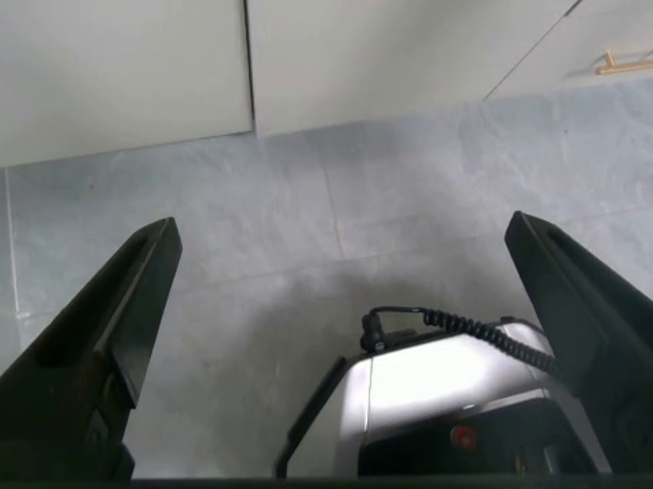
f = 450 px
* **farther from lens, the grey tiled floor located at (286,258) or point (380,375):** the grey tiled floor located at (286,258)
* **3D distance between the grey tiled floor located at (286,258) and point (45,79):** 0.446 meters
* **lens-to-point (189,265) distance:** 0.757 meters
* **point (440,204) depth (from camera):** 0.845 meters
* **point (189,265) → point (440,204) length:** 0.473 meters
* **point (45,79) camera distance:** 0.458 meters
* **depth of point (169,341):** 0.729 meters
